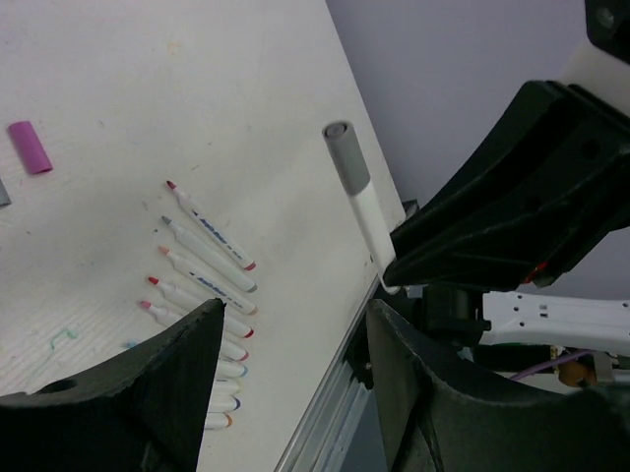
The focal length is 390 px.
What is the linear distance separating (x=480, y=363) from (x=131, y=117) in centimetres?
94.8

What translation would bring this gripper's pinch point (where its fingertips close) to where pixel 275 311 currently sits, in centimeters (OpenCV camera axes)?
(-3.9, 5.0, 24.8)

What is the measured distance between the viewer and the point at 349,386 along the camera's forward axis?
486mm

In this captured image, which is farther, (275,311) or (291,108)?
(291,108)

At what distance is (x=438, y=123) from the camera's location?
0.661m

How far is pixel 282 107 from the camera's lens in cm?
45.7

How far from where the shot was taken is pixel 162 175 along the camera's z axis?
1.017 feet

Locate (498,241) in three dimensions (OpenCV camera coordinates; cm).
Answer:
(8.9, 0.1, 19.1)

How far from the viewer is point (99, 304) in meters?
0.255

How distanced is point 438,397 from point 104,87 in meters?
0.312

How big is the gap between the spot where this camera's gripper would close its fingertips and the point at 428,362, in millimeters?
71

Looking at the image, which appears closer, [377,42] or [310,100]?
[310,100]

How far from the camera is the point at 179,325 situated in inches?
4.40

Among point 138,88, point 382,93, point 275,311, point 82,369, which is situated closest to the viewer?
point 82,369

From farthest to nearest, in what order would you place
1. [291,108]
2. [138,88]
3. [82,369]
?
[291,108]
[138,88]
[82,369]

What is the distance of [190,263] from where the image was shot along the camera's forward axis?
31.7cm

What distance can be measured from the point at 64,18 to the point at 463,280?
12.38 inches

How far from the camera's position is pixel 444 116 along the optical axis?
2.137ft

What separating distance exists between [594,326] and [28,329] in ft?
1.784

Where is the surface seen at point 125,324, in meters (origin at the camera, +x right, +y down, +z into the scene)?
(-0.137, 0.060, 0.268)

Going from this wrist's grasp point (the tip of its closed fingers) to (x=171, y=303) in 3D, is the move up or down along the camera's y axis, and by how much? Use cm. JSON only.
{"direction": "down", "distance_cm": 2.6}

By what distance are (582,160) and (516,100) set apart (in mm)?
48

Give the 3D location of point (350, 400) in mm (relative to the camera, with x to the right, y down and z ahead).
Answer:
(38, 204, 483)

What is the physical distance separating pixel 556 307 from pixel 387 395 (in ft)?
1.473

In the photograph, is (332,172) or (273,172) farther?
(332,172)

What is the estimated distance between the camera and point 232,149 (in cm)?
37.9

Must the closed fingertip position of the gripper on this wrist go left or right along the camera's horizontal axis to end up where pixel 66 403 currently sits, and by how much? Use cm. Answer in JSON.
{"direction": "left", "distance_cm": 3.2}
